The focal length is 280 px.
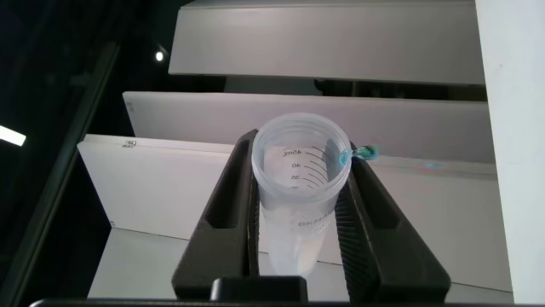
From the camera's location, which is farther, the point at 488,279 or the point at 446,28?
the point at 446,28

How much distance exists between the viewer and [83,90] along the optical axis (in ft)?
8.622

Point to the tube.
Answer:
(298, 196)

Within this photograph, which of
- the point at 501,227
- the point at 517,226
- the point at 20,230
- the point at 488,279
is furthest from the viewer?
the point at 20,230

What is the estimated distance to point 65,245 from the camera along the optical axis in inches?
105.78

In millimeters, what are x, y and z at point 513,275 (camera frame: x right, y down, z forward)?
(231, 115, 256)

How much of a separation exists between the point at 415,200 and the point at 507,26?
0.572 meters

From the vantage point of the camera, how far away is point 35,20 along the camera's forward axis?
219.5cm

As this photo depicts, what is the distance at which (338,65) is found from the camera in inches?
54.48

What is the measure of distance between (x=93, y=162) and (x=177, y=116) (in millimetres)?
363

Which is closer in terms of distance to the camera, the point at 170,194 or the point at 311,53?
the point at 170,194

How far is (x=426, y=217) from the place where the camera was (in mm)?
786

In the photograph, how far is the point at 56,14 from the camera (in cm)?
231.1

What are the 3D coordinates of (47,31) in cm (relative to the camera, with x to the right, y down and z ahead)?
(-184.9, -101.3, 228.6)

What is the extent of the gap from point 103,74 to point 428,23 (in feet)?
8.597

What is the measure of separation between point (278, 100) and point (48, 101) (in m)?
2.433

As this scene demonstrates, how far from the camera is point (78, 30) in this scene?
2485 mm

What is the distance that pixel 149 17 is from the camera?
2.748 metres
